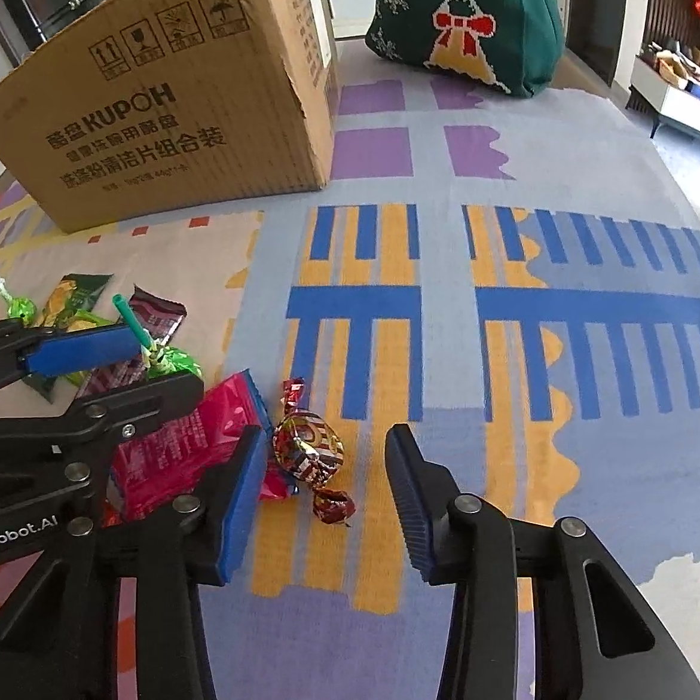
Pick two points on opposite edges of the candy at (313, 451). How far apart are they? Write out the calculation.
True size: about 2.2 cm
Endpoints: (284, 470), (337, 436)
Size in pixels = sqrt((337 - 284)^2 + (470 - 436)^2) = 63 px
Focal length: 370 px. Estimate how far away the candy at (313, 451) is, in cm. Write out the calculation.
Depth = focal length * true size / size in pixels = 370 * 2.2 / 63 = 12.9 cm
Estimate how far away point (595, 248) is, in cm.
15.6
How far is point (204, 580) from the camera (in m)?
0.061
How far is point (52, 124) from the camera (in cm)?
14.9
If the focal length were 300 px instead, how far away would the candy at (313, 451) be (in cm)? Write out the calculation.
Depth = focal length * true size / size in pixels = 300 * 2.2 / 63 = 10.5 cm
